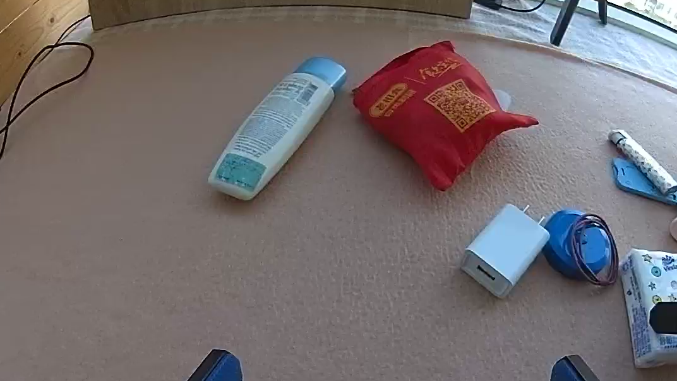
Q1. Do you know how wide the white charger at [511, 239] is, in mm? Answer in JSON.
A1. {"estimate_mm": 34}

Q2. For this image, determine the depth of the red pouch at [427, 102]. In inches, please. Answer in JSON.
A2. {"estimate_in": 9.8}

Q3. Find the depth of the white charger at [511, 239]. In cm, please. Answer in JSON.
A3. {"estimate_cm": 22.1}

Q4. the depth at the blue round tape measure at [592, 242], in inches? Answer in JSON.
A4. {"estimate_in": 9.3}

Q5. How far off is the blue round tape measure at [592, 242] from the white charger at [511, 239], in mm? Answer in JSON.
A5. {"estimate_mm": 65}

